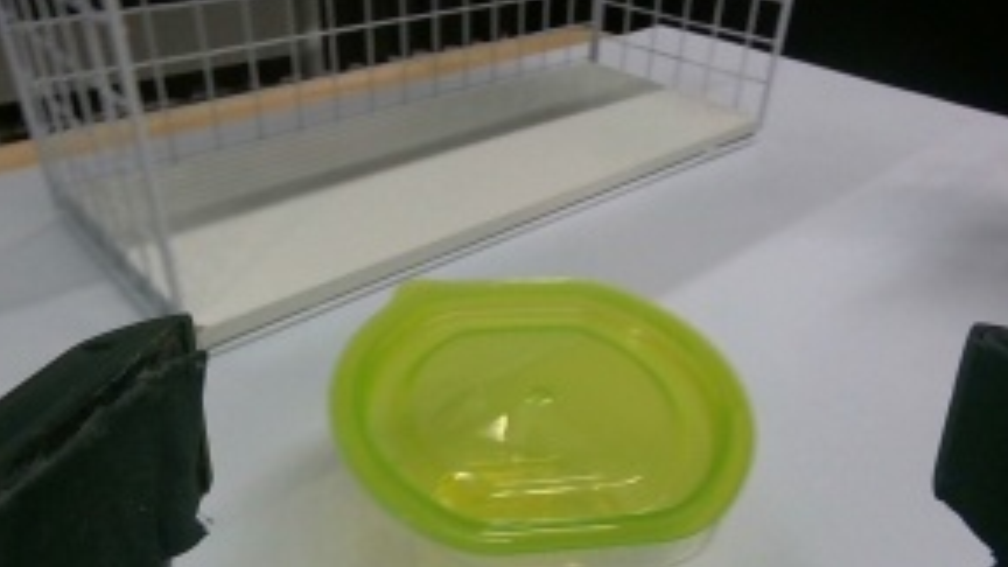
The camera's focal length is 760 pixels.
Estimate the lime-green lid's real width, not how big it looks in the image. No need to be exact.

0.10 m.

Give me the depth of the lime-green lid. No need to be exact.

0.20 m.

